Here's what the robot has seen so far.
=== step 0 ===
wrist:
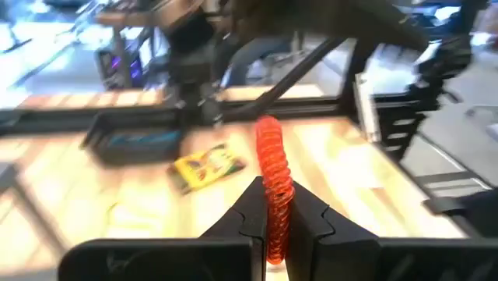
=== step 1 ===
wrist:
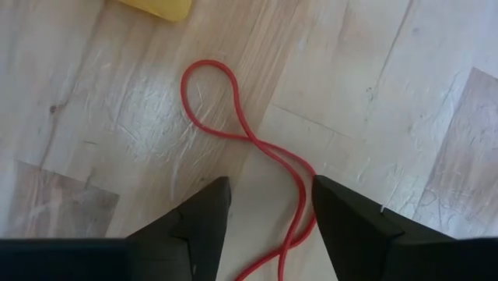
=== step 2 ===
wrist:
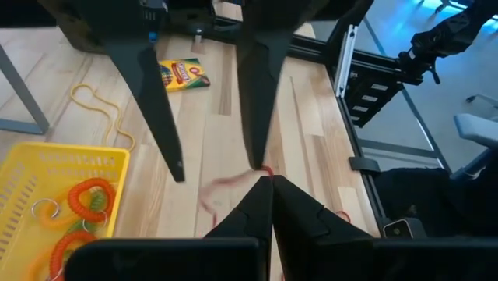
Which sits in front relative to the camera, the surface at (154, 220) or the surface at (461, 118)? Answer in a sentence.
That's the surface at (154, 220).
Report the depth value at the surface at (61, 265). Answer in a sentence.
That's 23.8 centimeters.
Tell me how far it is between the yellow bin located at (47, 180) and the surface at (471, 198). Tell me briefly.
Just about 93.5 centimeters.
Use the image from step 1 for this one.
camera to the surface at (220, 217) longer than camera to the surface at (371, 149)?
no
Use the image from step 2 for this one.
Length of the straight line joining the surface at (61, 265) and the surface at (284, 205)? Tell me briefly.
~26.6 centimeters
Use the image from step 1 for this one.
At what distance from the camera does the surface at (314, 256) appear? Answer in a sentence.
It's roughly 10.9 centimeters from the lens.
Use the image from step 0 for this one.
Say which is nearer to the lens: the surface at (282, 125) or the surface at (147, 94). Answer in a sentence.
The surface at (282, 125) is closer to the camera.
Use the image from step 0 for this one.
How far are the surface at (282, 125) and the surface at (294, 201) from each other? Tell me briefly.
Looks like 48.9 centimeters.
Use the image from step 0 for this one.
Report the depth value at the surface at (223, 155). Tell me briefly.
Depth: 44.5 centimeters.
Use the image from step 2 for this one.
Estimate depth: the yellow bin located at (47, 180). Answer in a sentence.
The depth is 29.2 centimeters.
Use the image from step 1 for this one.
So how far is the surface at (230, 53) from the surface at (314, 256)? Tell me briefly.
9.1 centimeters or so.
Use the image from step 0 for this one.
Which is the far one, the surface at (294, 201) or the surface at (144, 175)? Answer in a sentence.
The surface at (144, 175) sits farther back.
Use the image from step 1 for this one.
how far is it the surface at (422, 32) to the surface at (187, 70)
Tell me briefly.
Straight line: 10.2 centimeters.
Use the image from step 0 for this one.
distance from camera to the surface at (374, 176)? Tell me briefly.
Depth: 43.7 centimeters.
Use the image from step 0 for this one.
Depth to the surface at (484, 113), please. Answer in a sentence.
It's roughly 252.5 centimeters from the lens.
